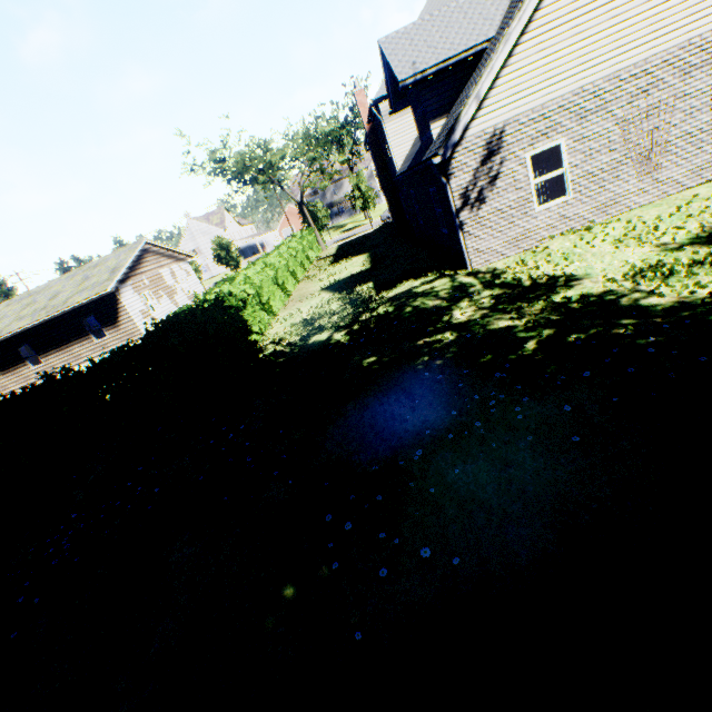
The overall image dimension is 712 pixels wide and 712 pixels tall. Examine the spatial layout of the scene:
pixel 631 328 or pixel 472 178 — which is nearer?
pixel 631 328

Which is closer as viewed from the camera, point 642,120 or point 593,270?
point 593,270

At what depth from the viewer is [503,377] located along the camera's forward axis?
5.75 m

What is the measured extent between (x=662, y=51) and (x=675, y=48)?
316 mm

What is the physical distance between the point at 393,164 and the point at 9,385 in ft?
93.0

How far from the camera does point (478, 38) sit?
9562 mm

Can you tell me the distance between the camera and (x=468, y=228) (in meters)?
10.5

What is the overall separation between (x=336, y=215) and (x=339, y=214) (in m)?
0.70

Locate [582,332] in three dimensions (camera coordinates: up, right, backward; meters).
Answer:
(0.40, 3.83, -6.03)

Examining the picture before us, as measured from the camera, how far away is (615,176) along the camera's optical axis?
9.92 meters

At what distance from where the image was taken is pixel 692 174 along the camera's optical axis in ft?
32.5

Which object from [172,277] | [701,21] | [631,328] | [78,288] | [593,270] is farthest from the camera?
[172,277]

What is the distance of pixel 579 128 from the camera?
946 centimetres

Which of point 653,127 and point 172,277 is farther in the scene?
point 172,277

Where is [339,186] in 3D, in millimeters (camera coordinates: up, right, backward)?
(32972, -3135, -69188)

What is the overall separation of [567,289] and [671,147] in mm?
6212

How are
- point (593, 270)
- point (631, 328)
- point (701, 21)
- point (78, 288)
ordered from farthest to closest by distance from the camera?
point (78, 288) → point (701, 21) → point (593, 270) → point (631, 328)

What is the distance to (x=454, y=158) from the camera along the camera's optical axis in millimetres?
9742

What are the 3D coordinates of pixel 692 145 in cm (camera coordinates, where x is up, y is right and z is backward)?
(570, 909, -962)

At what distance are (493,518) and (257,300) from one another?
13.9 metres

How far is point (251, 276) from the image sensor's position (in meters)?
16.4

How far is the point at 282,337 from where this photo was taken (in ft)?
42.2

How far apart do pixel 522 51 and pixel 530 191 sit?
325 cm
